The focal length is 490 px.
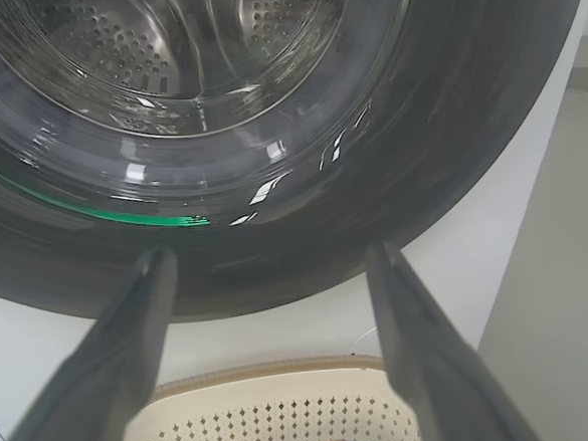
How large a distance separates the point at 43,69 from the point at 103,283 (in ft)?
0.502

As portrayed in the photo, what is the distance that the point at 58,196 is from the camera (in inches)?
12.87

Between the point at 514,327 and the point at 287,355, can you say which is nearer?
the point at 287,355

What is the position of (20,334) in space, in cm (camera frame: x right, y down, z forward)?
(-22.6, 9.5, 40.4)

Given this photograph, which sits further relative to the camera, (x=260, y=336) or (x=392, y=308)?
(x=260, y=336)

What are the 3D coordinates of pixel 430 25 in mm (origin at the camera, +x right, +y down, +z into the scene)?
(84, -119, 300)

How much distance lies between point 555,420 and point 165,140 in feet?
1.688

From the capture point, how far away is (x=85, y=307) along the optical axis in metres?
0.359

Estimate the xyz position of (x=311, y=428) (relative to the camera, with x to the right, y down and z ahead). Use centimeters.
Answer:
(1.6, 20.3, 48.4)

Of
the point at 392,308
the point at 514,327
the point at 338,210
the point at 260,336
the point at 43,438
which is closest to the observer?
the point at 43,438

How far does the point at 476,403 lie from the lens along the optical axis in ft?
0.222

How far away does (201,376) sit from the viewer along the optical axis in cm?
43.5

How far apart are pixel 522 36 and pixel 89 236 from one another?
0.305 metres

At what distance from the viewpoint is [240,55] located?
35.6 centimetres

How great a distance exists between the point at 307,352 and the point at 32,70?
1.137 ft

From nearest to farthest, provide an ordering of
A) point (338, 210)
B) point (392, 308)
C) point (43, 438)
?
1. point (43, 438)
2. point (392, 308)
3. point (338, 210)

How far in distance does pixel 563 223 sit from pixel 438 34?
67.0 cm

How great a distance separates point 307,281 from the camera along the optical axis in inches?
14.86

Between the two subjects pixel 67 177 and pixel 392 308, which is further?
pixel 67 177

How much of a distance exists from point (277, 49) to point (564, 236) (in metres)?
0.665

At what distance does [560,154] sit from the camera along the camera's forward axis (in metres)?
1.030

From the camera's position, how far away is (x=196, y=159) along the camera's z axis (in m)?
0.367

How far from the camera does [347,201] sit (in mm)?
355
